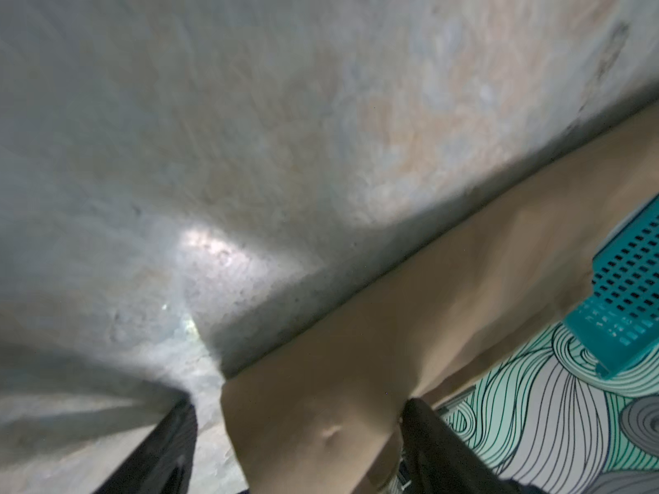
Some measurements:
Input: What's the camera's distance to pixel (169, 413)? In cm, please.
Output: Around 7.8 centimetres.
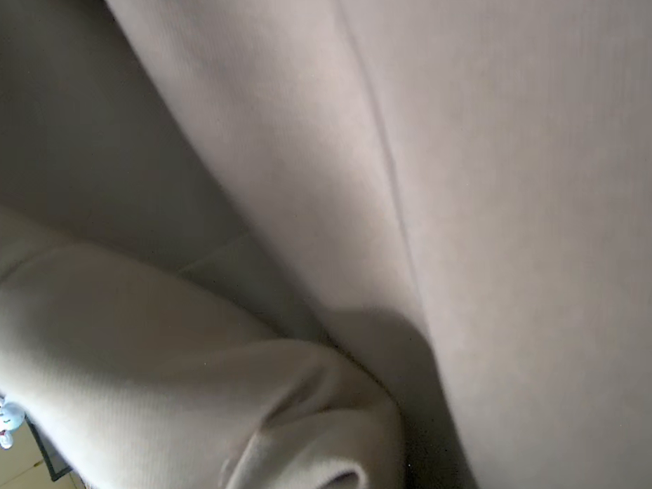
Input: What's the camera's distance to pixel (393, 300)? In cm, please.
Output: Around 7.9 centimetres.
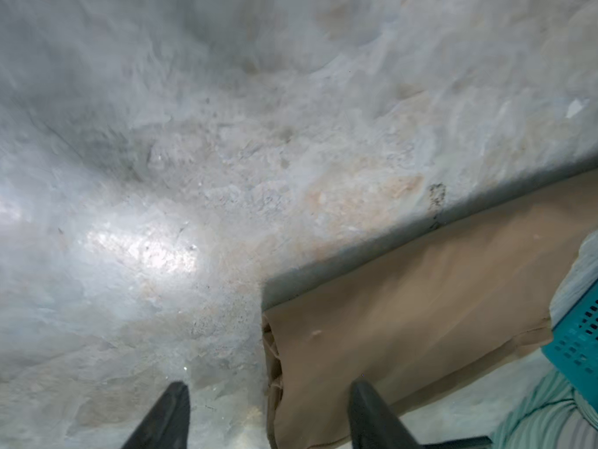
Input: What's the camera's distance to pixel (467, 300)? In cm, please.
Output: Around 29.2 centimetres.
